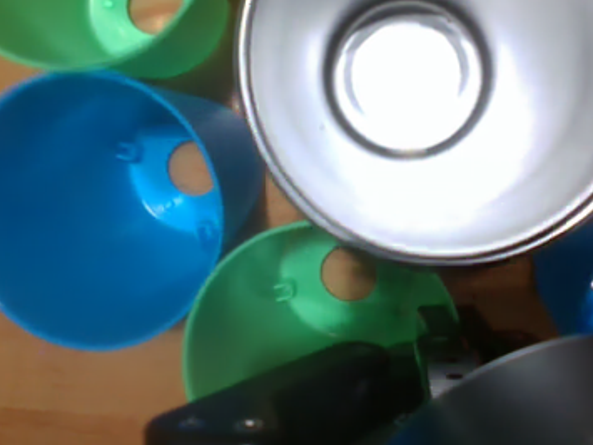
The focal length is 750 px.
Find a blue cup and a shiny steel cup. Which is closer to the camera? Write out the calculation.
Blue cup: pixel (91, 243), depth ≈ 25.0 cm
Shiny steel cup: pixel (455, 34), depth ≈ 28.8 cm
Comparison: 25.0 < 28.8
Answer: blue cup
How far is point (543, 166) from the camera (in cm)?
19.6
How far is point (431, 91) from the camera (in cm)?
29.0
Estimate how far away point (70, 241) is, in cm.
24.1
